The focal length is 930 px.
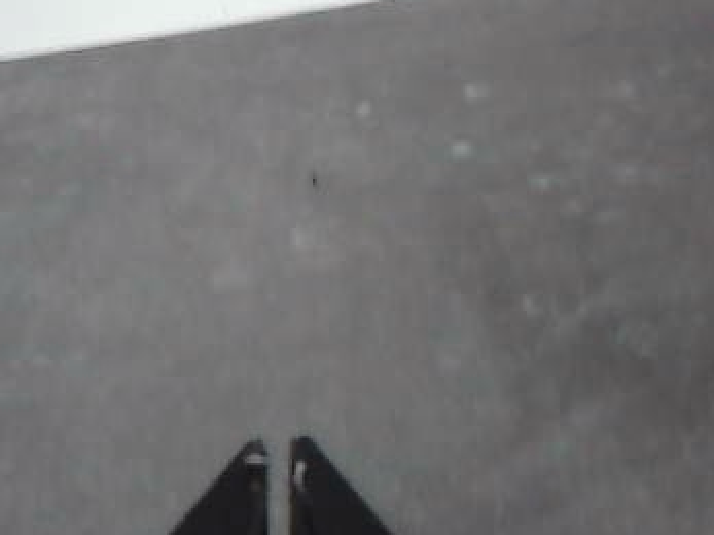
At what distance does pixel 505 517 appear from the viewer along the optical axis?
286mm

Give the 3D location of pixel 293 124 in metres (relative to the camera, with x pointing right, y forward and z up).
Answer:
(-0.037, 0.538, 0.083)

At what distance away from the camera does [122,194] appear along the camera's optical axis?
1.619 feet

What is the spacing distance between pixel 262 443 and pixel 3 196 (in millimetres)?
274

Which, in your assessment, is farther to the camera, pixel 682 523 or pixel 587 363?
pixel 587 363

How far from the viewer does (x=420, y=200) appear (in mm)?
448

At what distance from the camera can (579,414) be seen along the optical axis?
318 mm

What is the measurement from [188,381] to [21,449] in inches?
2.58

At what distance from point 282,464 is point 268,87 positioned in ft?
1.093

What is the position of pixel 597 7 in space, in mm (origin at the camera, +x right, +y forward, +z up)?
(156, 624, 170)

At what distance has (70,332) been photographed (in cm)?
39.2

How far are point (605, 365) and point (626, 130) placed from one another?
18.0cm

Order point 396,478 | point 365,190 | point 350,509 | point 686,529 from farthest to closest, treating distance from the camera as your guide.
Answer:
1. point 365,190
2. point 396,478
3. point 686,529
4. point 350,509

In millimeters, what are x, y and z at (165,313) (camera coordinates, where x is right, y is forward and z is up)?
(-82, 396, -20)

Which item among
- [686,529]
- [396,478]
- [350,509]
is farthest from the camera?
[396,478]

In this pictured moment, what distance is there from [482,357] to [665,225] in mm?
112

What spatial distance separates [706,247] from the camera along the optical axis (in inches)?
15.23

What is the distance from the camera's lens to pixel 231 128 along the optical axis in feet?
1.793

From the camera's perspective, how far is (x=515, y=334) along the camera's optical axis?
35.7cm

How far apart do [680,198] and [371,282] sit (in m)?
0.140

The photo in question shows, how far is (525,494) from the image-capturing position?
0.293 m

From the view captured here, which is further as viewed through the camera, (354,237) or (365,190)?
(365,190)

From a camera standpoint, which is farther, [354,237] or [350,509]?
[354,237]
